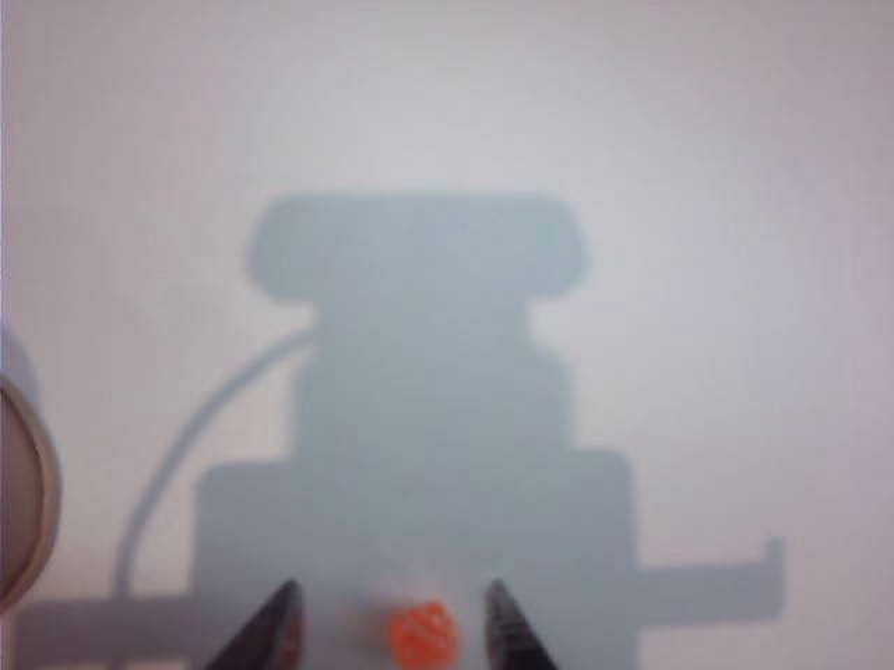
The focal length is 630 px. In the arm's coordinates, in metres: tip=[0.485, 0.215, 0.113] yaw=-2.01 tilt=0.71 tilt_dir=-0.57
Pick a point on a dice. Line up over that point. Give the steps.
Dice: pixel (421, 634)
Going straight down, the gripper lands at: (393, 520)
Offset right in the image ≈ 0.007 m
Offset up in the image ≈ -0.025 m
Image right, in the arm's axes = (cos(yaw), sin(yaw)) = (cos(-2.01), sin(-2.01)) = (-0.425, -0.905)
Image up, in the arm's axes = (-sin(yaw), cos(yaw)) = (0.905, -0.425)
Move = offset right · image right + offset up · image up = 0.007 · (-0.425, -0.905) + (-0.025) · (0.905, -0.425) = (-0.026, 0.004) m
Target = tip + move = (0.485, 0.215) + (-0.026, 0.004) = (0.459, 0.219) m
Length of the move = √((-0.026)² + 0.004²) = 0.026 m
Lined up before moving (within 0.02 m)? 0.026 ≥ 0.02, so no
